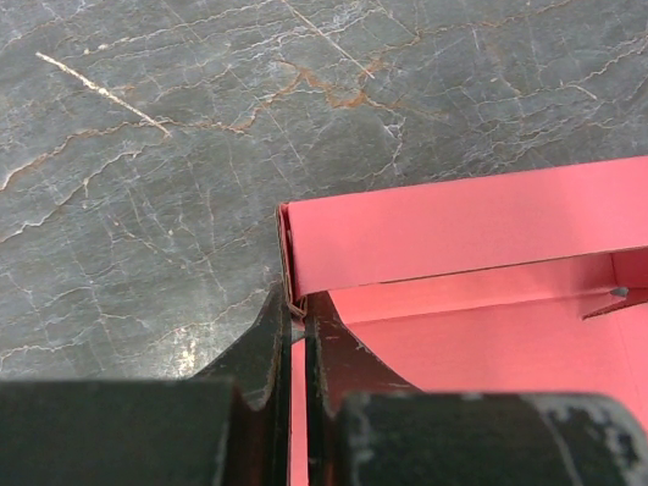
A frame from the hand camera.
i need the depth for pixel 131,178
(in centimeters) 19
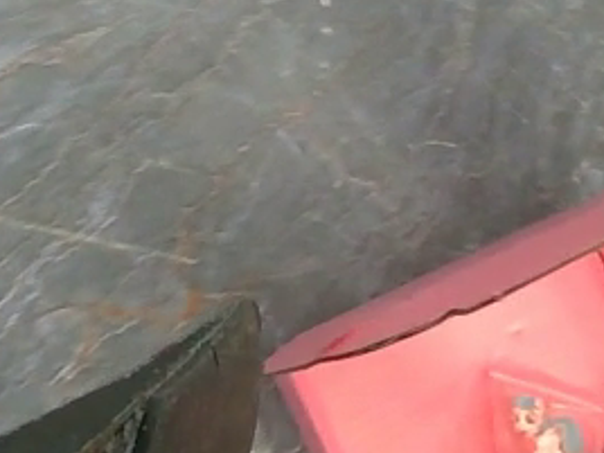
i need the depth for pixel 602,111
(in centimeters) 32
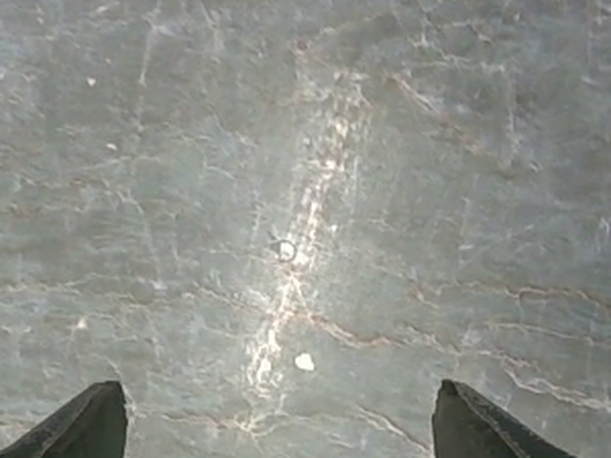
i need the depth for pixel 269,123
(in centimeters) 29
